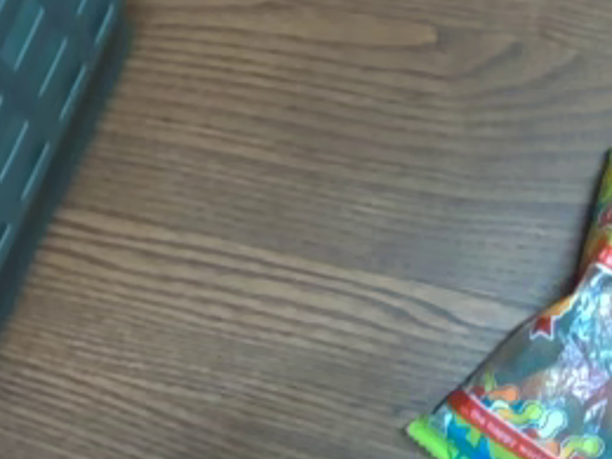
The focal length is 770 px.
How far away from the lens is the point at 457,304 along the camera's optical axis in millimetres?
317

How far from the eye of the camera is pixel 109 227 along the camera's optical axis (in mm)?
357

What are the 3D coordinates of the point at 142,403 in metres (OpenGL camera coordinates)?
(-0.068, -0.073, -0.330)

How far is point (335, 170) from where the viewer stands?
0.345 m

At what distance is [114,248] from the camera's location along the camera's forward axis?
35.3 centimetres

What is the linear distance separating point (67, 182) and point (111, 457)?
127 mm

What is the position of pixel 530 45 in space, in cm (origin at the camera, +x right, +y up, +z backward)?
(10.5, 8.5, -34.6)

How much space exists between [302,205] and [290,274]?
3.1 centimetres

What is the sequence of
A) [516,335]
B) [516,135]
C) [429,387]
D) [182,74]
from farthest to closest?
[182,74] → [516,135] → [429,387] → [516,335]

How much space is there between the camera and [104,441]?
328 millimetres

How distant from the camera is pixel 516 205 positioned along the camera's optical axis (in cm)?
32.5

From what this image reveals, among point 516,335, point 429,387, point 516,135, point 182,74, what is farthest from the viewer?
point 182,74

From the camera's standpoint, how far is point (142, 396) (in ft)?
1.086

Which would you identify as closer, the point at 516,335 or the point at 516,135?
the point at 516,335

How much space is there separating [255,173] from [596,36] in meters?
0.170

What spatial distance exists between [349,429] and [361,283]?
0.060 metres

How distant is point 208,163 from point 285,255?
58 mm

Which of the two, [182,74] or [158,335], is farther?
[182,74]

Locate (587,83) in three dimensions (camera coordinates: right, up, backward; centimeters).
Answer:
(12.8, 6.6, -33.6)

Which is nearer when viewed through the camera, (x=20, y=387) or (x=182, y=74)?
(x=20, y=387)

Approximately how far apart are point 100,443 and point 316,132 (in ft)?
0.534

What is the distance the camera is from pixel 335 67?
0.360m

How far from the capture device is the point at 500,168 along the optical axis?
1.086 feet
